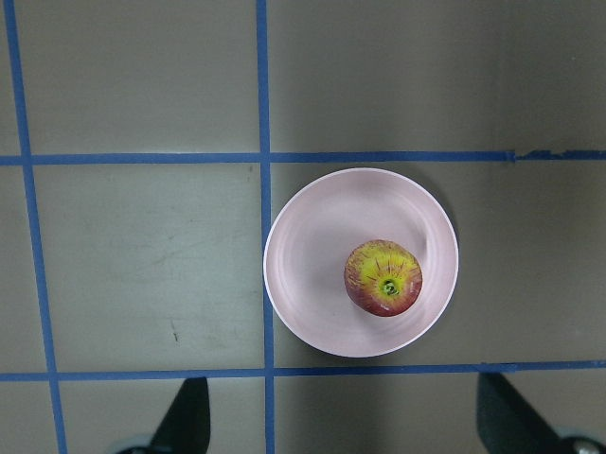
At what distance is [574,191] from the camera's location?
0.464 meters

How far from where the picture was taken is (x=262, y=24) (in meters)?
0.423

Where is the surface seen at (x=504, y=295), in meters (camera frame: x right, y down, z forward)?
(0.218, 0.077, 0.485)

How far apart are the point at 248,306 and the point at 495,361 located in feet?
0.946

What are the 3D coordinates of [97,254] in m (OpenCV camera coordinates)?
(-0.222, 0.030, 0.463)

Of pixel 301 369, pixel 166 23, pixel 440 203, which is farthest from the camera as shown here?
pixel 301 369

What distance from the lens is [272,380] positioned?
0.497 m

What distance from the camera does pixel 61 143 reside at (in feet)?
1.443

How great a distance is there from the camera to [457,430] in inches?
20.33

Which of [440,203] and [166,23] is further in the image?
[440,203]

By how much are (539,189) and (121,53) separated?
44.6 cm

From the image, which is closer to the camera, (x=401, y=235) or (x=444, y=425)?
(x=401, y=235)

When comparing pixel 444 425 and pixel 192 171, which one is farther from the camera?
pixel 444 425

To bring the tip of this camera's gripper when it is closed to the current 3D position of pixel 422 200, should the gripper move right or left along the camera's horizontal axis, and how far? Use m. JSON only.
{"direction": "right", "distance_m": 0.104}

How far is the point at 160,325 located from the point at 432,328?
0.301 metres

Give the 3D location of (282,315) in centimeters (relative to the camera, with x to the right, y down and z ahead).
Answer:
(-2.5, 9.2, 45.2)

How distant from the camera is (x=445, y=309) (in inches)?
19.14

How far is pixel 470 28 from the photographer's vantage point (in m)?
0.429

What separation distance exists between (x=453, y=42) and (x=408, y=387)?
0.375 meters

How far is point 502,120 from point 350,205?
177 millimetres

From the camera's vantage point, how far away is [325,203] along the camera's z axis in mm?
451

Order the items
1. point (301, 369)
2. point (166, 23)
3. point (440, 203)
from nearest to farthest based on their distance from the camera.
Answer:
point (166, 23), point (440, 203), point (301, 369)

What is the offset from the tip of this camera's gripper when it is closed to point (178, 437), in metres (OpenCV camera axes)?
(-0.046, -0.003, -0.046)

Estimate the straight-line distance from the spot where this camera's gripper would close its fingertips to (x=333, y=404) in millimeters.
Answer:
375

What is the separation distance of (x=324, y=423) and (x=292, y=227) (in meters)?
0.238

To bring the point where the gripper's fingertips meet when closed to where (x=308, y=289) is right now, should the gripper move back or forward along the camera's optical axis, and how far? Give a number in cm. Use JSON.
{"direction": "forward", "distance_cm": 31.1}

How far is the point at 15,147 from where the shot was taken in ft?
1.440
